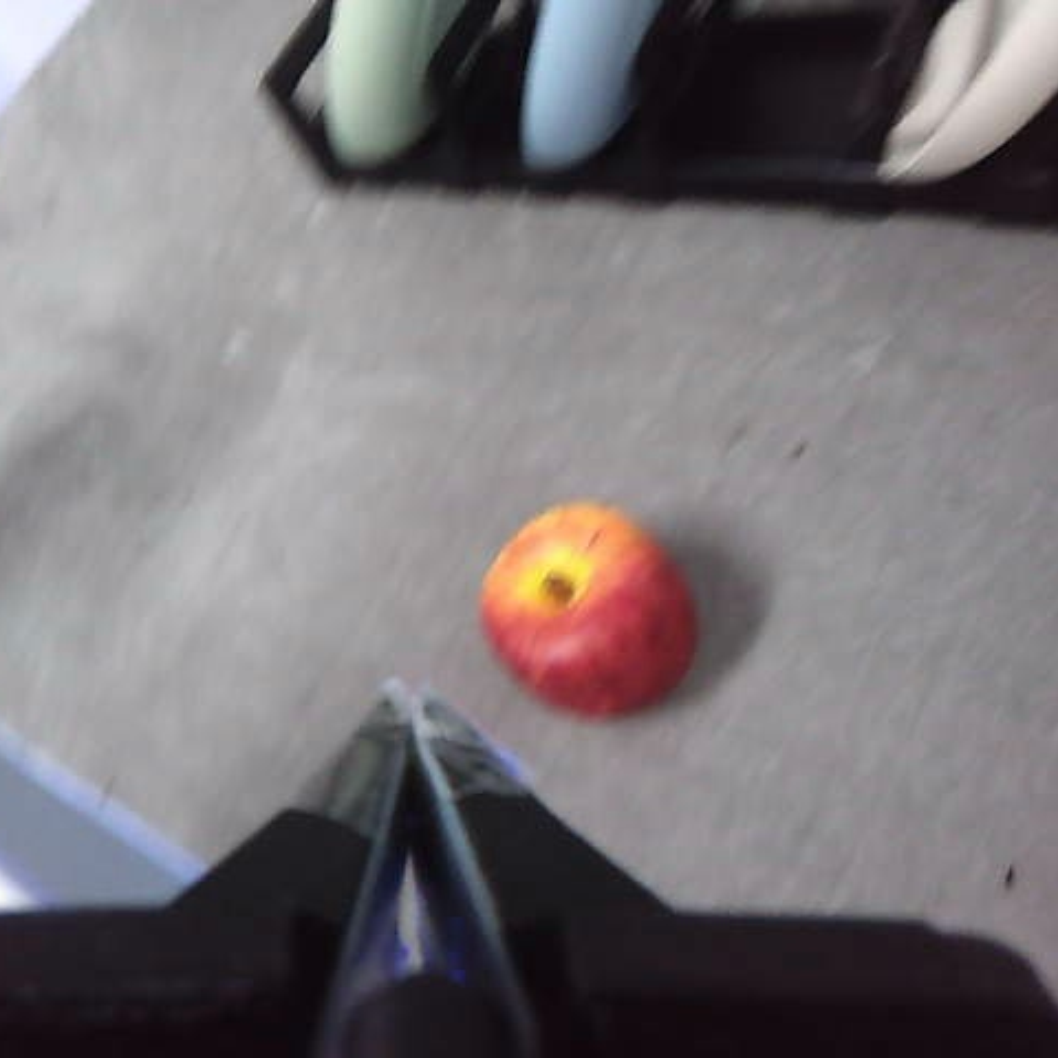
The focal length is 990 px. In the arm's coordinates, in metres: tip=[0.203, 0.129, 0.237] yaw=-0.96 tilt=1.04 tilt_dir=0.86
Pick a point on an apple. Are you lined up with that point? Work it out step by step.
Apple: pixel (591, 607)
Where the gripper would land if lowered straight down: (691, 1017)
Gap right in the picture ~ -0.004 m
Gap up in the picture ~ 0.110 m
Picture right, in the arm's axes = (cos(yaw), sin(yaw)) = (cos(-0.96), sin(-0.96)) = (0.574, -0.819)
Picture up, in the arm's axes = (-sin(yaw), cos(yaw)) = (0.819, 0.574)
Move = gap right * picture right + gap up * picture up = -0.004 * (0.574, -0.819) + 0.110 * (0.819, 0.574) = (0.088, 0.066) m
New position = tip + move = (0.203, 0.129) + (0.088, 0.066) = (0.291, 0.195) m
Length of the move = sqrt(0.088**2 + 0.066**2) = 0.110 m
Lined up (within 0.02 m)? 0.110 >= 0.02, so no
